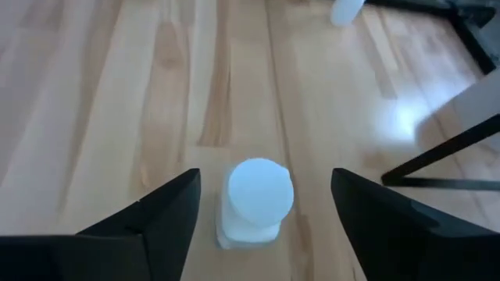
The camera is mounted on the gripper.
Q1. If the white bottle at (348, 14) stays put, does the white cap at (259, 183) need a nudge closer to the camera or farther from the camera to meet it?
A1. farther

Q2. Is the white cap at (259, 183) more than 9.4 cm wide from edge to edge? Yes or no?
A2. no

Q3. Which way along the image's horizontal axis does the white bottle at (348, 14) need to go to meet the white cap at (259, 183)? Reply with left or right.
A3. left

Q4. Relative to the white bottle at (348, 14), is the white cap at (259, 183) up or down in the image?
A4. down

